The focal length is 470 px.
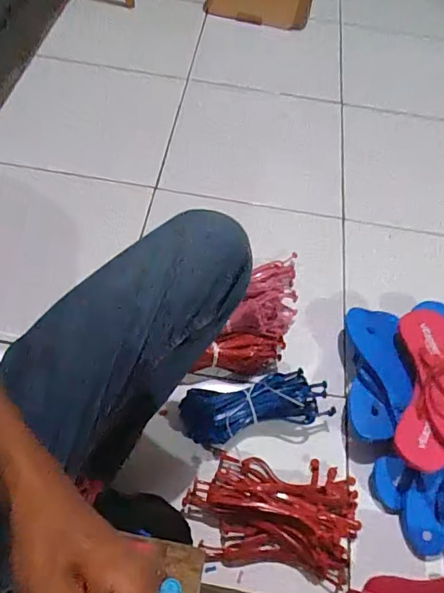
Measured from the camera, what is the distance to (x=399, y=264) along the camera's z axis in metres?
1.060

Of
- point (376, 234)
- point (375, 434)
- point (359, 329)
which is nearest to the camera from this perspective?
point (375, 434)

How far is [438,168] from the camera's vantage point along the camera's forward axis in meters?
1.265

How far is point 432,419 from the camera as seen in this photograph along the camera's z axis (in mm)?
661

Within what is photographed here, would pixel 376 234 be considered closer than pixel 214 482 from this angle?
No

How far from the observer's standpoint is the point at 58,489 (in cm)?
29.5

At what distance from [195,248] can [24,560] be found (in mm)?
313

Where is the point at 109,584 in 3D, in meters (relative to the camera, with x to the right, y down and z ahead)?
(-0.060, 0.153, 0.251)

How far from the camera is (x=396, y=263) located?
3.477 feet

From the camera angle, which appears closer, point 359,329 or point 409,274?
point 359,329

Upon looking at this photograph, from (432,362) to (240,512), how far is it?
0.356m

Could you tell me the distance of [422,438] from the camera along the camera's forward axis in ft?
2.156

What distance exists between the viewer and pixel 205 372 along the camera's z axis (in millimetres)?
764

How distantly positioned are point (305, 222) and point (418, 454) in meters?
0.518

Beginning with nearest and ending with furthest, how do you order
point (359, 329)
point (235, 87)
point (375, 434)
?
point (375, 434) < point (359, 329) < point (235, 87)

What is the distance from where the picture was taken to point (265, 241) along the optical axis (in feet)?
3.454

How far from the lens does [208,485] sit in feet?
2.125

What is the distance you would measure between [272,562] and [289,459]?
13.9 cm

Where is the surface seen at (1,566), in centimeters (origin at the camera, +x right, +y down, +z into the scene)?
(-18.2, 22.2, 38.6)

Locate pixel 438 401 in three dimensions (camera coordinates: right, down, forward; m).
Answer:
(0.304, 0.148, 0.660)

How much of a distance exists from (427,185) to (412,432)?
887 mm

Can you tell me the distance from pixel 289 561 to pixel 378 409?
0.805 feet

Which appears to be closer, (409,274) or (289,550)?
(289,550)
